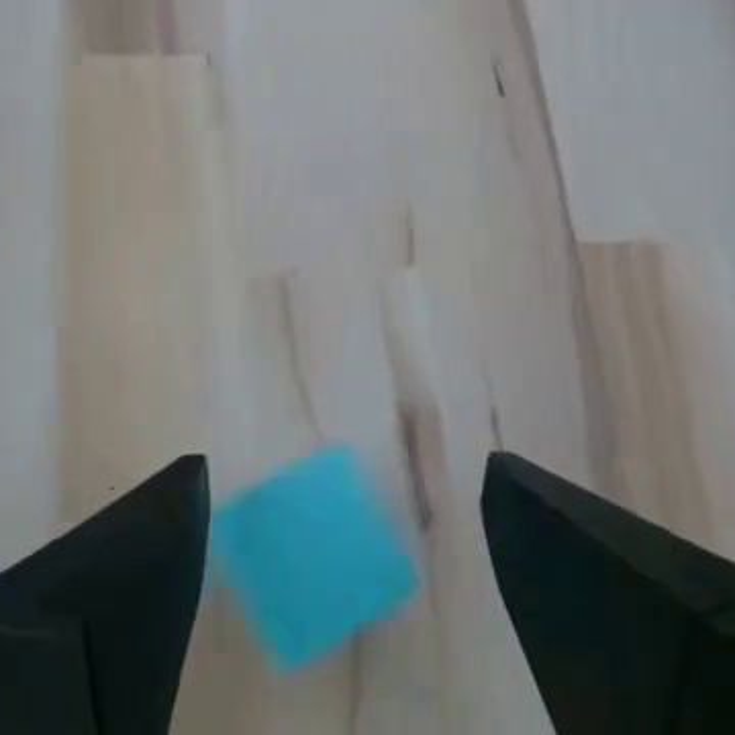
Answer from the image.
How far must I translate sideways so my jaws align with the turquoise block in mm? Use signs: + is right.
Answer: -5
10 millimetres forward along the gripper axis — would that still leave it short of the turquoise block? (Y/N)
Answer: Y.
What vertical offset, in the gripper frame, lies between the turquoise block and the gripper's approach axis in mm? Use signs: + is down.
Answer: +32
